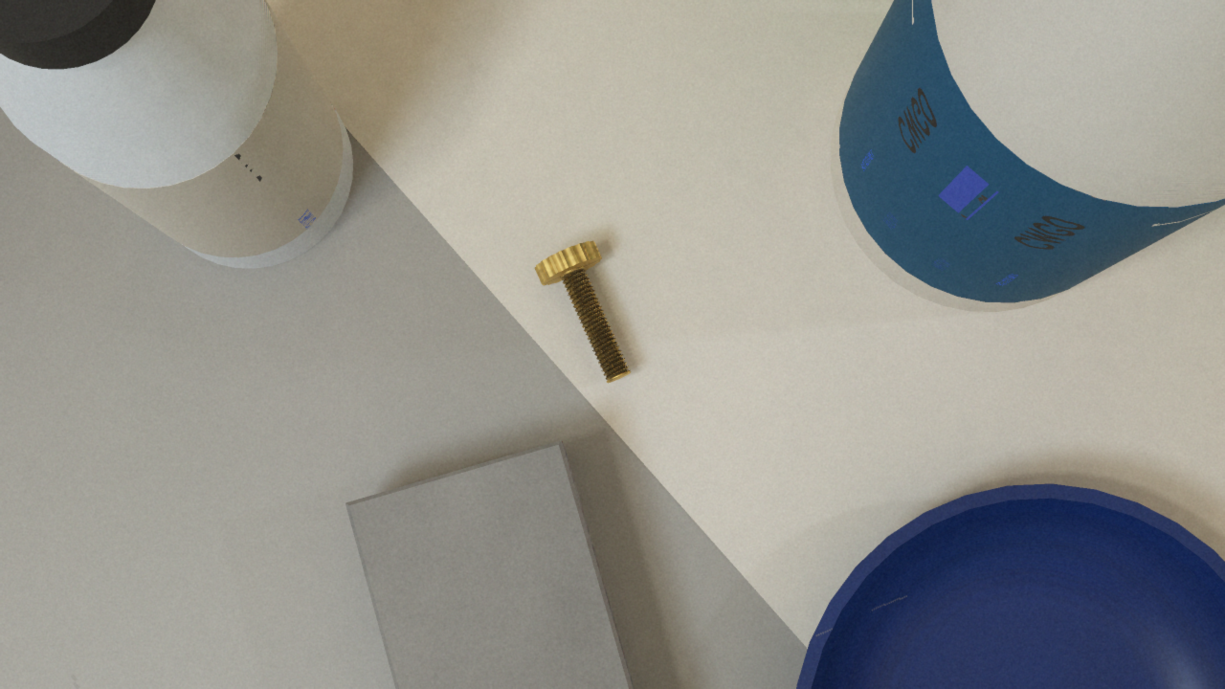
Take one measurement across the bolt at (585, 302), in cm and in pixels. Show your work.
True size ≈ 3.0 cm
Edge pixels: (562, 250), (619, 378)
Apparent size = √((619 − 562)² + (378 − 250)²) = 140 px
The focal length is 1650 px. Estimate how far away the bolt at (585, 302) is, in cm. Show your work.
Distance = focal length × true size / apparent size = 1650 × 3.0 / 140 = 35.4 cm
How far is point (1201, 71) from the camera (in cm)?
21.4
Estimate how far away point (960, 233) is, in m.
0.304
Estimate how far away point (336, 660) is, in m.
0.358
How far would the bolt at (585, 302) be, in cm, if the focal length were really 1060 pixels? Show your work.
Distance = focal length × true size / apparent size = 1060 × 3.0 / 140 = 22.7 cm
